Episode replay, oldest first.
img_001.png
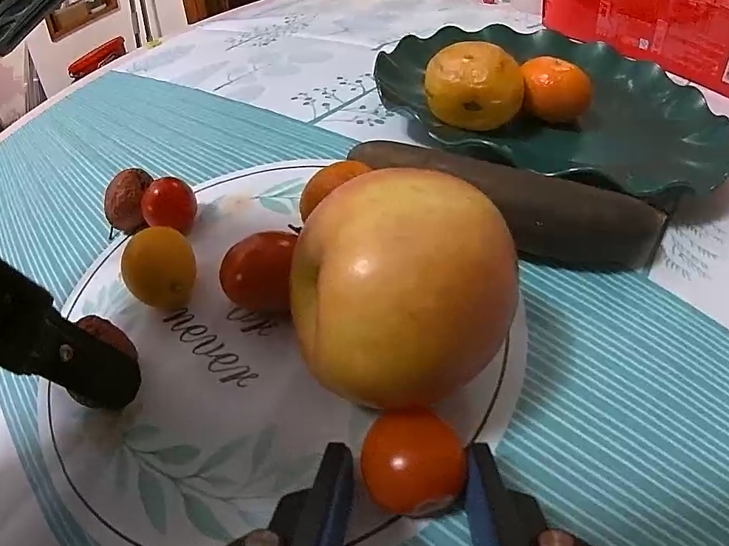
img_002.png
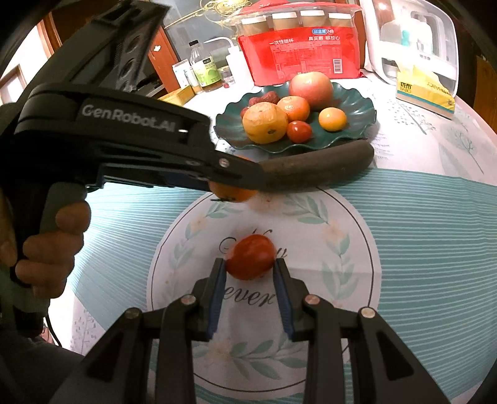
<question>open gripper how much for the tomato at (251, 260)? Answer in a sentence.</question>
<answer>The estimated width of the tomato at (251, 260) is 34 mm.</answer>
